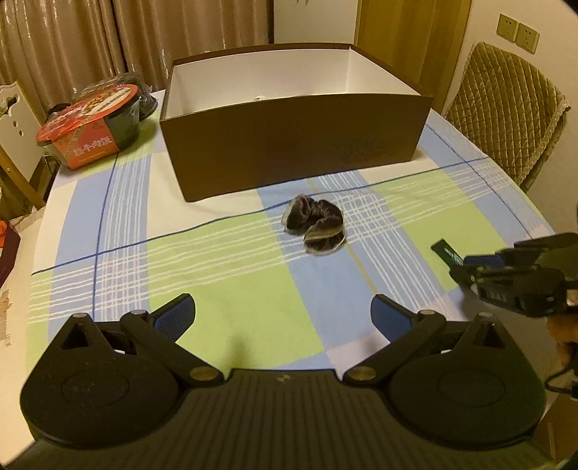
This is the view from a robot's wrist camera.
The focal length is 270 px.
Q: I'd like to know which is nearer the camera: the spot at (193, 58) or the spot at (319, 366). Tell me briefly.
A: The spot at (319, 366), it seems.
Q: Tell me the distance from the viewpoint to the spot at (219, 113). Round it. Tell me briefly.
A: 0.24 meters or so.
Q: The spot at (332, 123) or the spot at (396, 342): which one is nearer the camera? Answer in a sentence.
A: The spot at (396, 342) is the nearer one.
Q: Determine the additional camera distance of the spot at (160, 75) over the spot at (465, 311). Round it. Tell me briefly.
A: 0.96 meters, approximately.
